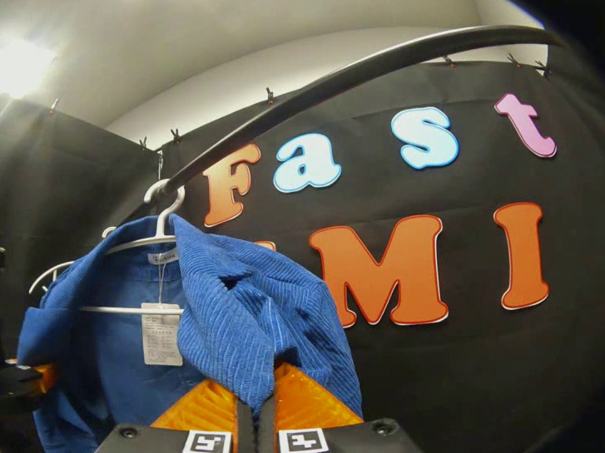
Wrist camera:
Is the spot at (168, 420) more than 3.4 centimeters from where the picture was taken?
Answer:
yes
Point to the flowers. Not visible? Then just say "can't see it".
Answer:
can't see it
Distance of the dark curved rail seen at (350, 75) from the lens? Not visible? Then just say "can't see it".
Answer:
15.9 centimeters
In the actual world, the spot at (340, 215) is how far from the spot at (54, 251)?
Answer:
105.0 centimeters
